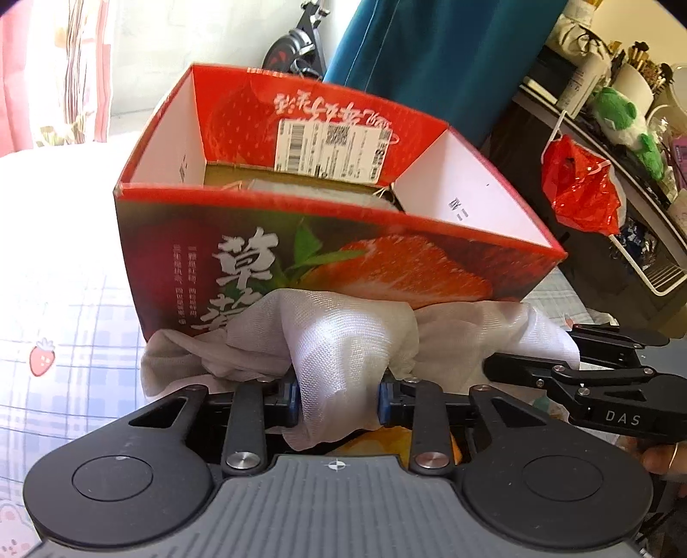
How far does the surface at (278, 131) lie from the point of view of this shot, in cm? 30.1
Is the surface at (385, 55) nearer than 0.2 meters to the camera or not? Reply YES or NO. NO
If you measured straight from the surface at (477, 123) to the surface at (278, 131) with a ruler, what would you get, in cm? 34.3
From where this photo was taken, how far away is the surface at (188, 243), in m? 0.125
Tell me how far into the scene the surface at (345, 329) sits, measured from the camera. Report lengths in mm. 129
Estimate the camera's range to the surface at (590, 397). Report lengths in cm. 11.6
